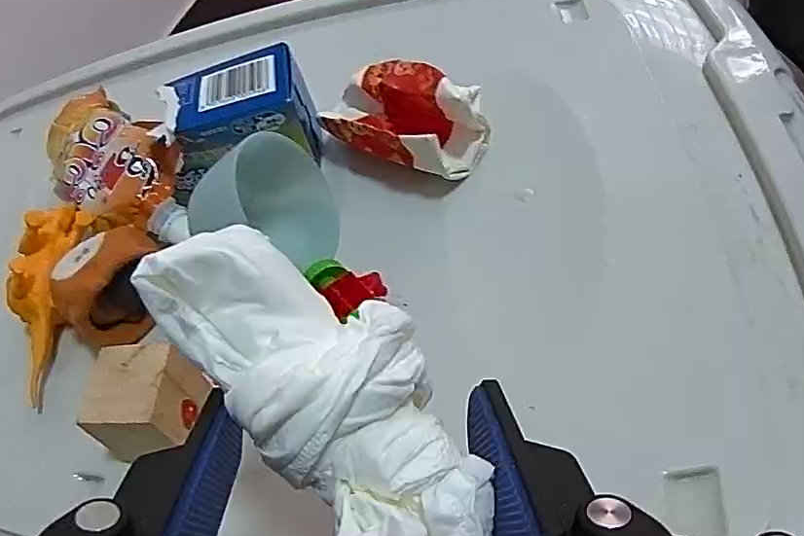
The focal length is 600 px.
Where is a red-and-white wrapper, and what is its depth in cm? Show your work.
Location: (401, 110)
Endpoints: (392, 161), (427, 64)
Apparent size = √((427 − 392)² + (161 − 64)²) = 103 px
Real size ≈ 4.8 cm
Distance = focal length × real size ÷ apparent size = 600 × 4.8 ÷ 103 = 28.0 cm
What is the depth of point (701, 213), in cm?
21.5
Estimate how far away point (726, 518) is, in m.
0.142
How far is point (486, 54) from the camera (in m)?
0.322
